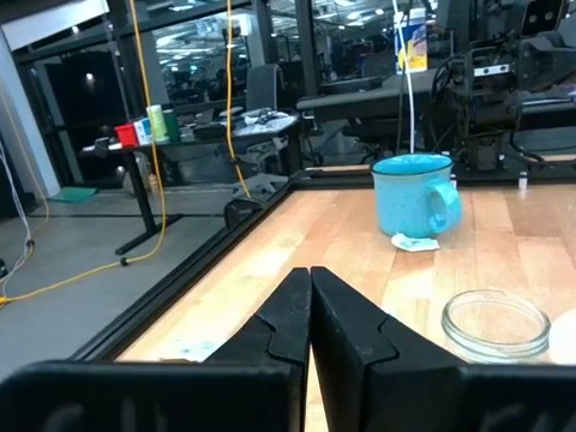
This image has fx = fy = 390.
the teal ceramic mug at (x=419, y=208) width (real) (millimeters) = 102
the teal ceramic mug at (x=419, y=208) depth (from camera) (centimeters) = 50.4
